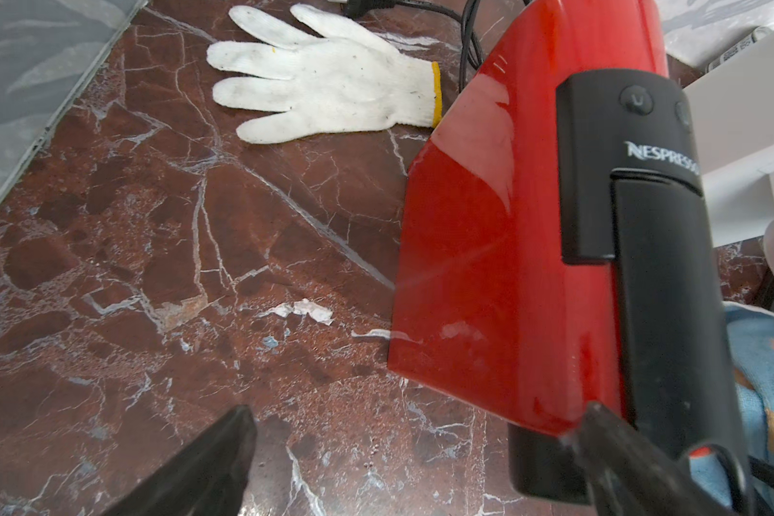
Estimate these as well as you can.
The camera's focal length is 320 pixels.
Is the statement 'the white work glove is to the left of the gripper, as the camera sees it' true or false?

True

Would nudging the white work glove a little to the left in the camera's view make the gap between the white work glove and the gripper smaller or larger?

Larger

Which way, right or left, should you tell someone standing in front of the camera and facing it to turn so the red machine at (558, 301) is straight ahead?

Left

